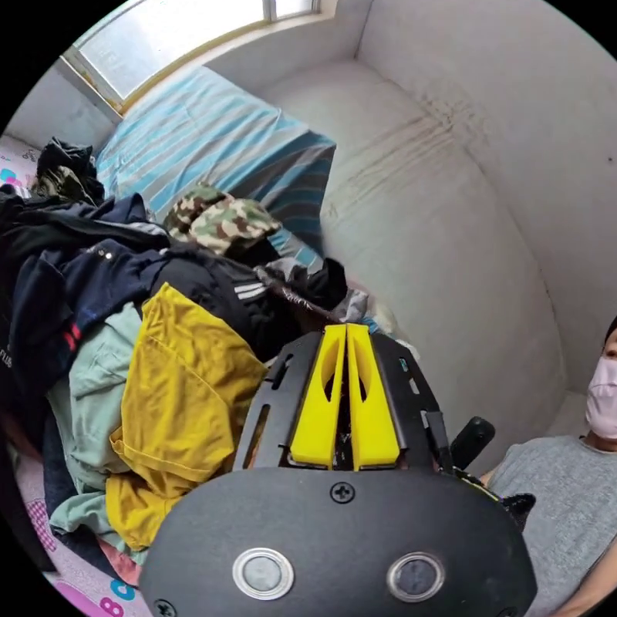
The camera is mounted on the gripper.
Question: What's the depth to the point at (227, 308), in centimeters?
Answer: Depth: 31.5 cm.

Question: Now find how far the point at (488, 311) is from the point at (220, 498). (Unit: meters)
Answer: 1.810 m or so.

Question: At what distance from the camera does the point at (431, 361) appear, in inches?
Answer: Roughly 49.4 in.

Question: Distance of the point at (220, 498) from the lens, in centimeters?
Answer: Its depth is about 4.2 cm.

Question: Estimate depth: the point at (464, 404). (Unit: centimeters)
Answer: 124.2 cm or so.

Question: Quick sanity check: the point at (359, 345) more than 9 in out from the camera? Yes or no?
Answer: No.

